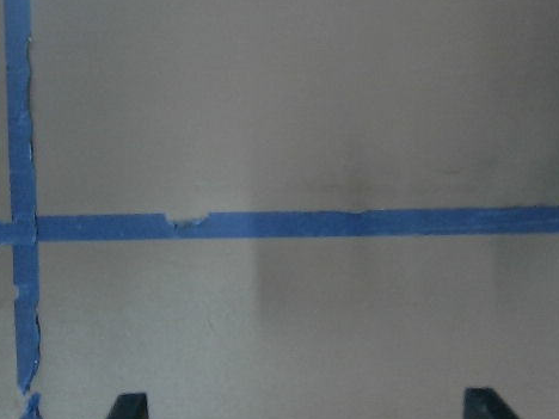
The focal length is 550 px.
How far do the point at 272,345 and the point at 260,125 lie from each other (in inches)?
3.24

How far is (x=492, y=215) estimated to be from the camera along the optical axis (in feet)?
0.676

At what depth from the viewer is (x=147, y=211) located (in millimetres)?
206

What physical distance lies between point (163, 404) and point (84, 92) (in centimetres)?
12.1

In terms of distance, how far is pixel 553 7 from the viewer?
20.2 cm

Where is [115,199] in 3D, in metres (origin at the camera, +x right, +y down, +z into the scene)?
(-0.062, -0.004, 0.206)

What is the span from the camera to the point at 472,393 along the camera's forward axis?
14.4 cm

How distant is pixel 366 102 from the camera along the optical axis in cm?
20.4

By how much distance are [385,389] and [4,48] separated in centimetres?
19.2

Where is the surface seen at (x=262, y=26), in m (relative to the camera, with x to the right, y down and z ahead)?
(-0.006, -0.067, 0.203)

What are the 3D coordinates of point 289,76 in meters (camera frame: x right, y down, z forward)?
(0.004, -0.049, 0.204)

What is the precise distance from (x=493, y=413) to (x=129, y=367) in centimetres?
13.3

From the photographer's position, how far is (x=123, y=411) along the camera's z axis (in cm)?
13.4

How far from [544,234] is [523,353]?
0.148ft

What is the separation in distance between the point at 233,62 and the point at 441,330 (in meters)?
0.125

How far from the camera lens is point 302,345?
209 mm

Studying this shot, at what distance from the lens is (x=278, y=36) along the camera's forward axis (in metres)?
0.203

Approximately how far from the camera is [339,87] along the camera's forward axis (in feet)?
0.669
